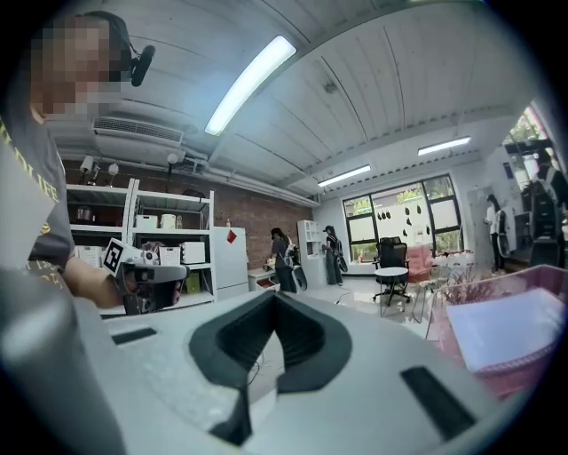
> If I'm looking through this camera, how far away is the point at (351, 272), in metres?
3.91 m
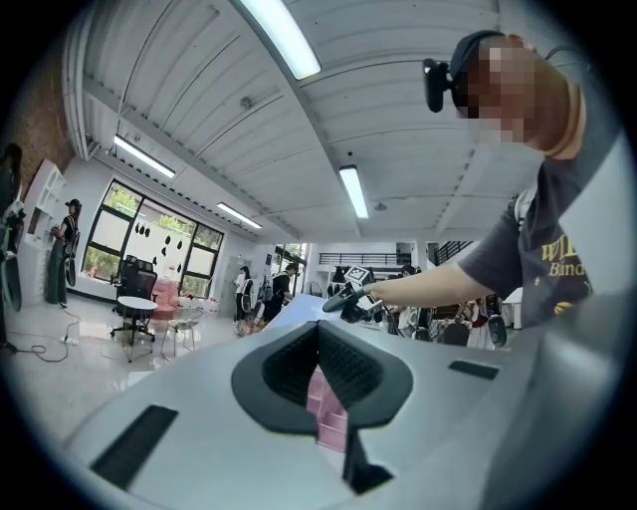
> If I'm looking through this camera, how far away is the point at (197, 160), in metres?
1.84 m
